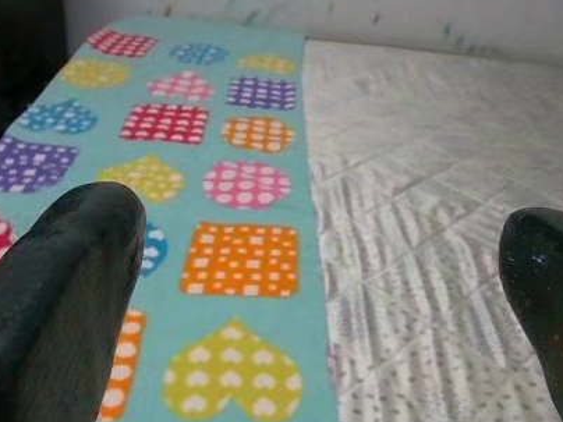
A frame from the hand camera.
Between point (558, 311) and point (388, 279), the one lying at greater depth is point (388, 279).
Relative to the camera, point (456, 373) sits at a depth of 56.6 centimeters.
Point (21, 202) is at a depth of 73.1 centimeters.
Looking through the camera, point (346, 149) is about 93.9 centimeters away.
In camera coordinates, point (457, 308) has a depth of 64.4 centimeters.
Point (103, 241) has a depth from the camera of 8.3 centimeters.
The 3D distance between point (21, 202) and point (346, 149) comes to 49.4 centimeters.
